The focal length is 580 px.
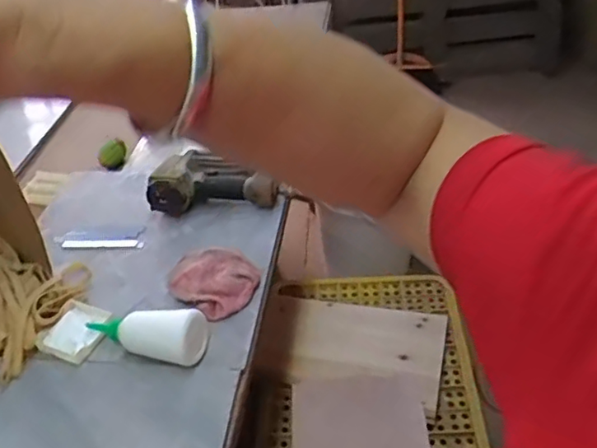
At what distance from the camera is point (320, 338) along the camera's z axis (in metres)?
1.141

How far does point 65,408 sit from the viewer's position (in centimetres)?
67.8

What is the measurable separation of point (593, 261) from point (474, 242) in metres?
0.055

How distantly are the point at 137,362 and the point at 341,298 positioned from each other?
0.635 m

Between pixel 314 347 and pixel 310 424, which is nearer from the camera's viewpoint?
pixel 310 424

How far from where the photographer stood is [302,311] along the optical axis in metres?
1.195

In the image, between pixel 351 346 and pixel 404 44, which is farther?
pixel 404 44

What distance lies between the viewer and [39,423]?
2.188 ft

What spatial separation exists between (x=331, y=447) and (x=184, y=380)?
0.248 m

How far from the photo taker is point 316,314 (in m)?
1.205

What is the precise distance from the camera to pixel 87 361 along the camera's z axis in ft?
2.352

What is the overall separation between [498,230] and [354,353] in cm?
87.7

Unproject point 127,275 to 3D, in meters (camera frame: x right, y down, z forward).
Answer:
(-0.243, 0.073, 0.831)

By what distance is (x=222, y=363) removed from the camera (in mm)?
695

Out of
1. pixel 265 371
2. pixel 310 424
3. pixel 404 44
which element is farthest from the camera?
pixel 404 44

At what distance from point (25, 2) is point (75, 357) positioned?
608 millimetres

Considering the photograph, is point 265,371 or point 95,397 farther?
point 265,371

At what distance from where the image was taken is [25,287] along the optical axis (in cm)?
77.0

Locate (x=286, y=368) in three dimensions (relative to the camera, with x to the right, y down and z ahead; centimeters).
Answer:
(-2.2, 27.2, 110.2)

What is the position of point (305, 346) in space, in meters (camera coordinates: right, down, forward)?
(0.013, 0.234, 1.120)

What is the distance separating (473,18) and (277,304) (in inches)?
80.20

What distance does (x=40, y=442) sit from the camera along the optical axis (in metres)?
0.650

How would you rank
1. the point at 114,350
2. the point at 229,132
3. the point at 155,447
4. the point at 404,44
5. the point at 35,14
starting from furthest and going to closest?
the point at 404,44 > the point at 114,350 > the point at 155,447 > the point at 229,132 > the point at 35,14
